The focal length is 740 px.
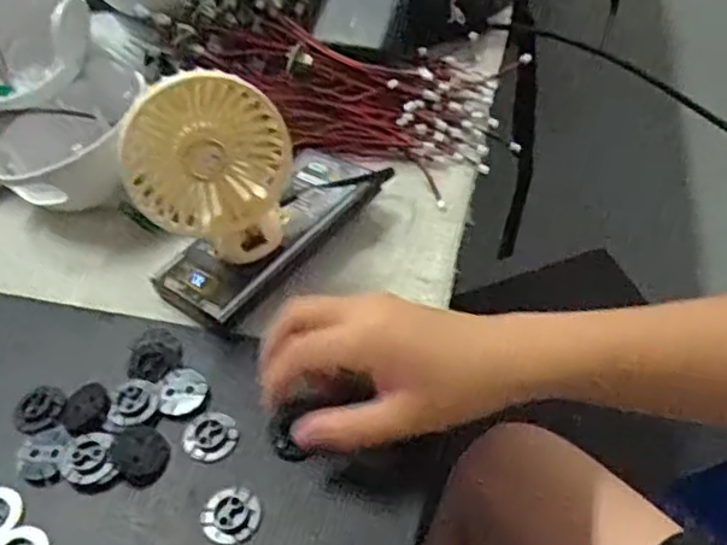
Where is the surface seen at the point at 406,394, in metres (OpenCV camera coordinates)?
(0.020, 0.056, 0.340)

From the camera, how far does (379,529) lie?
35.0 cm

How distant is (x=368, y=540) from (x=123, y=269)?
0.246 metres

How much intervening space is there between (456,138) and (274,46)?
15.4 cm

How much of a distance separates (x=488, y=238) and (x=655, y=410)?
69.5 cm

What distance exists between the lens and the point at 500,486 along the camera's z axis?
0.659 m

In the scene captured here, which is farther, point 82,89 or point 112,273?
point 82,89

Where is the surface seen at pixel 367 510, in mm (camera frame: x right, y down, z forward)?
(2, 115, 358)

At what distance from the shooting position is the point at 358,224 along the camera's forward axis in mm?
482

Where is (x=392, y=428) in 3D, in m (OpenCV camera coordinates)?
(0.013, 0.073, 0.343)

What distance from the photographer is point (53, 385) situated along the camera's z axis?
416 mm

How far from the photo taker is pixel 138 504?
365mm

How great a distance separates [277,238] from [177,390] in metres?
0.104

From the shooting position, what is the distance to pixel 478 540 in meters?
0.690

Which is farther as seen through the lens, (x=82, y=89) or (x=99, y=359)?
(x=82, y=89)

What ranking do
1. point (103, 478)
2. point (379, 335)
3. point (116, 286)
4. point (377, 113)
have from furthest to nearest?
point (377, 113), point (116, 286), point (103, 478), point (379, 335)

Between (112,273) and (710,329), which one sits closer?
(710,329)

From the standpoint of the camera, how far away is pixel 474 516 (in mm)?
689

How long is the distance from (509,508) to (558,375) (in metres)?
0.344

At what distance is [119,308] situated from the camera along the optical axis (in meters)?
0.461

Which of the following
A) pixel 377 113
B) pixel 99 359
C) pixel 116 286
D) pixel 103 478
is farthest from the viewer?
pixel 377 113

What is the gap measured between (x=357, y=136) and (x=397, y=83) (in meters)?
0.051

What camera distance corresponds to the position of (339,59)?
56.3cm
